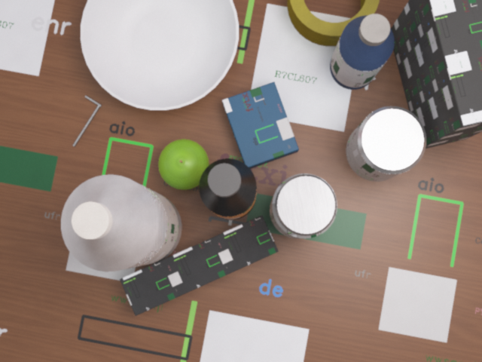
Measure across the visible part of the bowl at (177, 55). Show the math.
True span ≈ 17.8 cm
Edge pixels: (83, 55), (234, 55)
Apparent span = 234 - 83 = 151 px
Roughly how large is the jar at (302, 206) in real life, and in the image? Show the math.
True span ≈ 7.0 cm
Edge pixels: (270, 206), (337, 206)
Apparent span = 337 - 270 = 67 px
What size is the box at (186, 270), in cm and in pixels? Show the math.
True span ≈ 18.1 cm
Edge pixels: (127, 297), (270, 233)
Apparent span = sqrt((270 - 127)^2 + (297 - 233)^2) = 157 px
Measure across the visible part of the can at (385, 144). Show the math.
True span ≈ 7.1 cm
Edge pixels: (370, 114), (400, 173)
Apparent span = sqrt((400 - 370)^2 + (173 - 114)^2) = 66 px
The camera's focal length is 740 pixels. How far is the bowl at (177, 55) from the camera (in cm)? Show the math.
Distance = focal length * true span / apparent span = 740 * 17.8 / 151 = 87.2 cm
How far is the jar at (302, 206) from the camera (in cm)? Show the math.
Distance = focal length * true span / apparent span = 740 * 7.0 / 67 = 77.3 cm
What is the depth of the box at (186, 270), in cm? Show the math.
Distance = focal length * true span / apparent span = 740 * 18.1 / 157 = 85.3 cm
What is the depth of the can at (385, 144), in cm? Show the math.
Distance = focal length * true span / apparent span = 740 * 7.1 / 66 = 79.6 cm
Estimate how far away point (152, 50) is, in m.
0.920
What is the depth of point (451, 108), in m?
0.743
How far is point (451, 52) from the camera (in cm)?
72.6
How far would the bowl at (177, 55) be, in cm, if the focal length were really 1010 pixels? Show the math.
Distance = focal length * true span / apparent span = 1010 * 17.8 / 151 = 119.1 cm
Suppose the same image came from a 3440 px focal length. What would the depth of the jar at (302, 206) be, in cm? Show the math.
Distance = focal length * true span / apparent span = 3440 * 7.0 / 67 = 359.4 cm
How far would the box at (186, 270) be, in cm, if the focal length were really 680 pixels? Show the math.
Distance = focal length * true span / apparent span = 680 * 18.1 / 157 = 78.4 cm
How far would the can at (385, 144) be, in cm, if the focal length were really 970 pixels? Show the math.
Distance = focal length * true span / apparent span = 970 * 7.1 / 66 = 104.3 cm
